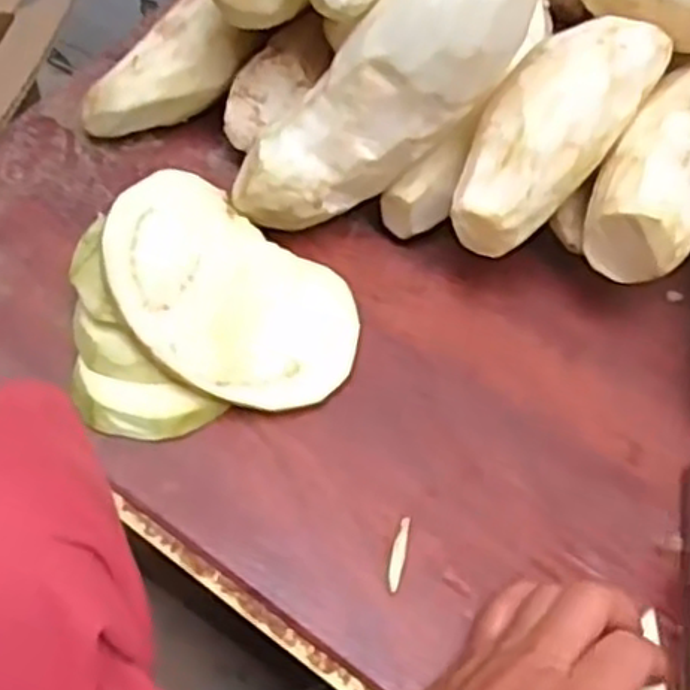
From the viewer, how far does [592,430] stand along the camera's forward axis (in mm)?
485

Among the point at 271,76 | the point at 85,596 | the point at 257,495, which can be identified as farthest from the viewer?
the point at 271,76

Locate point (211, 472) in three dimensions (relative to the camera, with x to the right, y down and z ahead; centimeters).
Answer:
(-6.5, 6.2, 44.9)

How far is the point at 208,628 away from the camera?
2.216ft

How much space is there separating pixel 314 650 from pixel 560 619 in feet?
0.362

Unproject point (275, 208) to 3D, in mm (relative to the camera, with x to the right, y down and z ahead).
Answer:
(-37, -72, 492)

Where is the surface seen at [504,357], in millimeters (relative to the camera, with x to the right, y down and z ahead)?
(83, 7, 499)

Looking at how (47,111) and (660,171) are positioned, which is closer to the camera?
(660,171)

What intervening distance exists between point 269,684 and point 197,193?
0.377 metres

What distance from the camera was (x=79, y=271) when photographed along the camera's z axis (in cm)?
46.1

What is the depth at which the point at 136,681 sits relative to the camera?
12.79 inches

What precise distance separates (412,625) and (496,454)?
0.096 metres

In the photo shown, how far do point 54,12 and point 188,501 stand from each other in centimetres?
41.8

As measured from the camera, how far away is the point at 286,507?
44.5 cm

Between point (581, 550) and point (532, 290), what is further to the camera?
point (532, 290)

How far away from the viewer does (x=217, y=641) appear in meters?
0.674

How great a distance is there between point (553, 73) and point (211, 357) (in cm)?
21.9

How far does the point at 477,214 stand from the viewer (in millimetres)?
472

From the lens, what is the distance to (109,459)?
457mm

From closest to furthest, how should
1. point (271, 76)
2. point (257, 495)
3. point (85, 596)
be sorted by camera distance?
point (85, 596), point (257, 495), point (271, 76)

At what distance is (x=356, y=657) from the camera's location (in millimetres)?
418

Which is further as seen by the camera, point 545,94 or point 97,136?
point 97,136

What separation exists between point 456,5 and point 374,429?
0.203 m
